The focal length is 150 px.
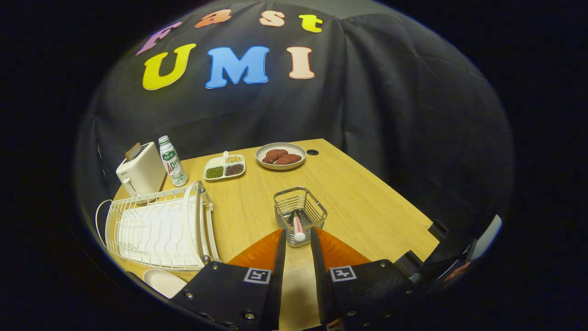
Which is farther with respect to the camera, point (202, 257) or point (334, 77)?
point (334, 77)

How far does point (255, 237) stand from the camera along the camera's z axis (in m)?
0.285

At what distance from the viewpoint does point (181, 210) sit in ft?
0.993

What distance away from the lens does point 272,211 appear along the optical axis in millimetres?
359

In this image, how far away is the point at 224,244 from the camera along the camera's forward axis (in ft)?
0.850

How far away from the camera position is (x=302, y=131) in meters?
0.938

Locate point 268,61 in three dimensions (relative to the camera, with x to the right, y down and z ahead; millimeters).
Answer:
(-170, -727, 626)

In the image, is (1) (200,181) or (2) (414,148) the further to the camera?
(2) (414,148)

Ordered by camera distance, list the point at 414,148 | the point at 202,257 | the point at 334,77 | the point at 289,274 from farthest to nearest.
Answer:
the point at 334,77 > the point at 414,148 > the point at 289,274 > the point at 202,257

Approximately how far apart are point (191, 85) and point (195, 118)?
224 mm

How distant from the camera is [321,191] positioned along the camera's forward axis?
42.8 cm

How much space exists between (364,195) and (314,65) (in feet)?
3.057

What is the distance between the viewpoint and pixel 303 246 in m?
0.269

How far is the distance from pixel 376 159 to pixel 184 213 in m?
0.993

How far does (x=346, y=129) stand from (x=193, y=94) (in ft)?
3.320

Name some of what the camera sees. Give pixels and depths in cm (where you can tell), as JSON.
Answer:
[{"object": "wire basket", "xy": [301, 208]}, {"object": "plate", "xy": [162, 281]}, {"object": "white dish rack", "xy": [156, 228]}, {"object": "spoon", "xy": [298, 228]}, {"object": "wooden table", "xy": [367, 207], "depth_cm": 36.5}]

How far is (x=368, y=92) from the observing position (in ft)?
2.471

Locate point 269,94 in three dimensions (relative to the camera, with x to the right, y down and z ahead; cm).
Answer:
(-15.8, -50.6, 74.1)
